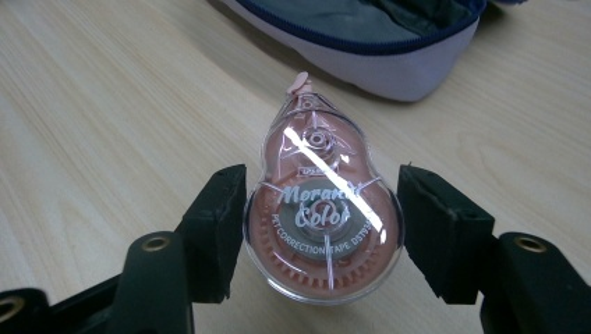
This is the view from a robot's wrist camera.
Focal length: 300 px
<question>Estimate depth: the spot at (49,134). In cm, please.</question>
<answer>17.2 cm</answer>
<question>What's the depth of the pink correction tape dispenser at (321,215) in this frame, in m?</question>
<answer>0.083 m</answer>
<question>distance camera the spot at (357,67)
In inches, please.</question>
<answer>6.8 in</answer>
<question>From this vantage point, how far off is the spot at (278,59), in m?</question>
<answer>0.220 m</answer>
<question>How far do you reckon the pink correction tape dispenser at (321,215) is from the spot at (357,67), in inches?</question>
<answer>4.6 in</answer>
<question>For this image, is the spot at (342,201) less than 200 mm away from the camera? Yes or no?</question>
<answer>Yes</answer>
